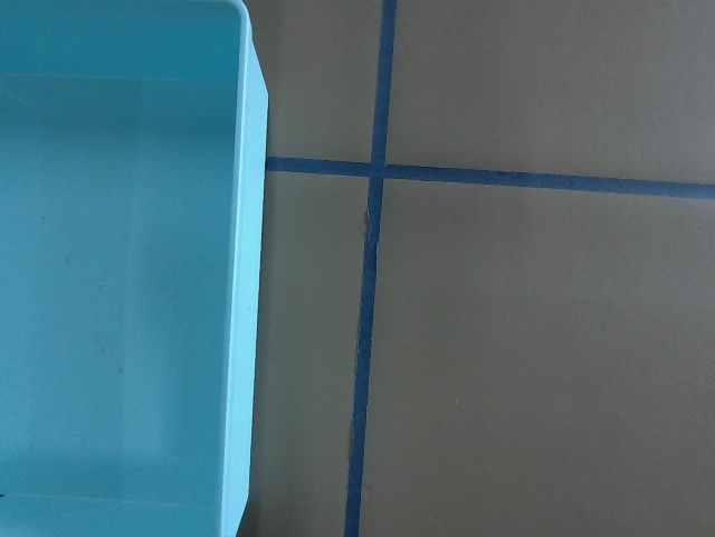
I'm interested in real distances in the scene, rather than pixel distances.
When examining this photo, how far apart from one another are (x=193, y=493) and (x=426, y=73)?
1.137ft

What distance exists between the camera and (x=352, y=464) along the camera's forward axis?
0.37 meters

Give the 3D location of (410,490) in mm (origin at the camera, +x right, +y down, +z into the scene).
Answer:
(37, 161, 371)

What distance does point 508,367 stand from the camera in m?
0.37

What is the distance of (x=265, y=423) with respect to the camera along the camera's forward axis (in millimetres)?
373

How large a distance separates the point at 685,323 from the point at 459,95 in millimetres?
230

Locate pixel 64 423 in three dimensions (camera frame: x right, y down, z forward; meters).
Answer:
(-0.213, 0.113, 0.373)

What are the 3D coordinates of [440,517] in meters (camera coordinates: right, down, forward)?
(0.059, 0.180, 0.370)

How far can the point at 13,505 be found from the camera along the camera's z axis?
36.3 cm

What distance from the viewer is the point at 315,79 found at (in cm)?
37.5

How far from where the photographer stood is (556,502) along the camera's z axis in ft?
1.21

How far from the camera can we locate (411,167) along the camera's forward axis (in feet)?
1.23

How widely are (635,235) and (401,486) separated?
246 millimetres

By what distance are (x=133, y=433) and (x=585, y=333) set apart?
33.3cm

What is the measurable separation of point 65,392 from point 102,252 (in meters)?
0.10

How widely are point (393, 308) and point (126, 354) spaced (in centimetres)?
19.6

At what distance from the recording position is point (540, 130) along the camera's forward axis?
372 millimetres

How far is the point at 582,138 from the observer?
1.220ft
